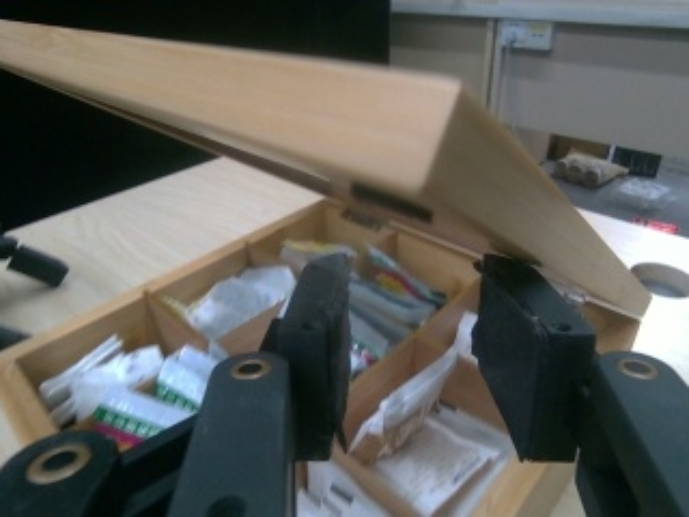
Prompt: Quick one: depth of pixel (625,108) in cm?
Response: 135.4 centimetres.

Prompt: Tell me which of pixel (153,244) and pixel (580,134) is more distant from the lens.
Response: Pixel (580,134).

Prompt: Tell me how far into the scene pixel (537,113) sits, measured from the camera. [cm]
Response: 151.6 centimetres.

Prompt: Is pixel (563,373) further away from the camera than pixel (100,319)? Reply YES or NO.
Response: NO.

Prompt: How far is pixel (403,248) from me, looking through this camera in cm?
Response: 30.4 centimetres.

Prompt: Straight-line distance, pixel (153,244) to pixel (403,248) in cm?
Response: 27.7 centimetres.

